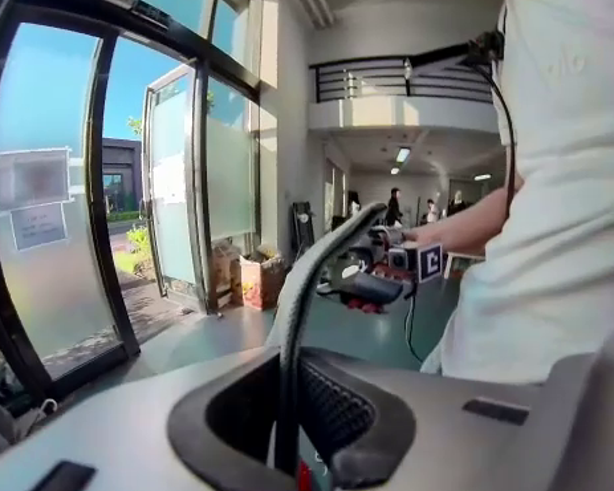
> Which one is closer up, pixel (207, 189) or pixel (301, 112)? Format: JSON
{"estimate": "pixel (207, 189)"}
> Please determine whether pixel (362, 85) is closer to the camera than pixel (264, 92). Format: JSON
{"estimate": false}
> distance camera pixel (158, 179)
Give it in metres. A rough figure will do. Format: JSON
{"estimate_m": 1.6}
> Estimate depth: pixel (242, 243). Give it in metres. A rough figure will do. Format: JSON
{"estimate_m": 2.6}
